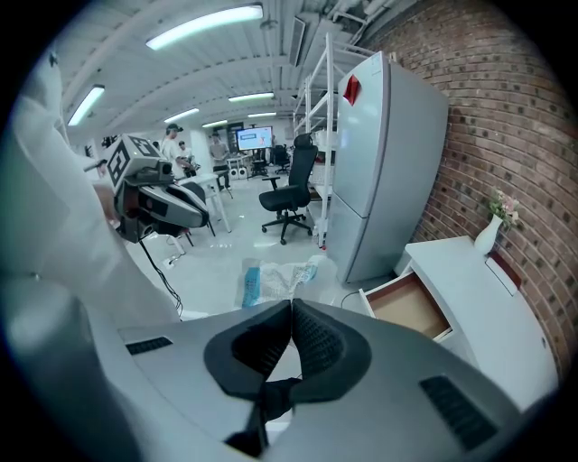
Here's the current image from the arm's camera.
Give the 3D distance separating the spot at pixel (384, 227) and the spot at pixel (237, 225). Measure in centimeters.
Around 191.9 centimeters.

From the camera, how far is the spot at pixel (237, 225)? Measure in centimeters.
That's 206.8 centimeters.

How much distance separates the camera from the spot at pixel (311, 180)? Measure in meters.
Estimated at 1.638 meters.

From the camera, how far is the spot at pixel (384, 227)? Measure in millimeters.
831 millimeters from the camera.

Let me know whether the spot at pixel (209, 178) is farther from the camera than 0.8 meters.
yes

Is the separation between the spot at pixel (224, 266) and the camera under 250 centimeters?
yes

